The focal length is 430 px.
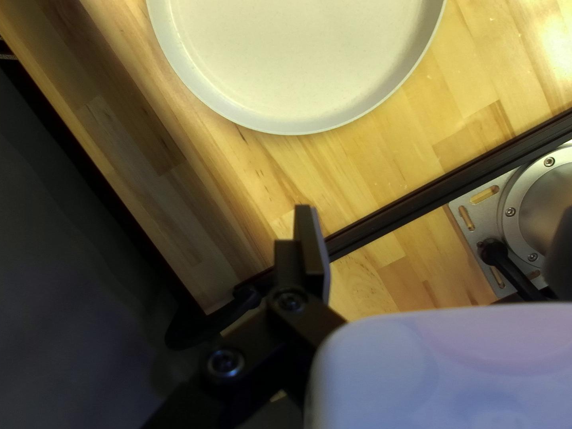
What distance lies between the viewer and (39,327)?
0.37 m

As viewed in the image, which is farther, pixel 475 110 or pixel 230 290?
pixel 230 290

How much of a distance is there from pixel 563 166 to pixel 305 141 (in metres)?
0.23

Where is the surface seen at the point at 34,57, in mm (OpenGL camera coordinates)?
(-237, 148, -389)

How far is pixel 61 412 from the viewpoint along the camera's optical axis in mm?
345

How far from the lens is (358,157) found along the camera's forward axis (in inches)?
16.43

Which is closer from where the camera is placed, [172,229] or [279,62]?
[279,62]

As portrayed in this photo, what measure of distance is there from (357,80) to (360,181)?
3.76 inches

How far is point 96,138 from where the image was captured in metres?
0.41

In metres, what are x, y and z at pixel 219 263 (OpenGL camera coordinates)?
(-0.072, -0.054, -0.454)

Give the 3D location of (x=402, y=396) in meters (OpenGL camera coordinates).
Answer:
(0.018, -0.028, -0.066)

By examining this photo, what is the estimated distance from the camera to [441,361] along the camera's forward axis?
2.78 inches

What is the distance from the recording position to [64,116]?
407mm

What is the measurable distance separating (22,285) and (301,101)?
311 millimetres

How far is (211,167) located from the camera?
0.42 m

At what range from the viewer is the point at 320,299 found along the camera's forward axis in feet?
0.37

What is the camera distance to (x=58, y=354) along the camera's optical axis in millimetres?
372

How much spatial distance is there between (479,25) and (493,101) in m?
0.07

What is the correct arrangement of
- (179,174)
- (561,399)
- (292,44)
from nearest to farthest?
1. (561,399)
2. (292,44)
3. (179,174)

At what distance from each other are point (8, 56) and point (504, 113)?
0.48 meters

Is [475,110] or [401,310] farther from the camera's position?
[401,310]

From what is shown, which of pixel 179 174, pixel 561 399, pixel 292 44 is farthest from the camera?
pixel 179 174

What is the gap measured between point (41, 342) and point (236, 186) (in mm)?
230
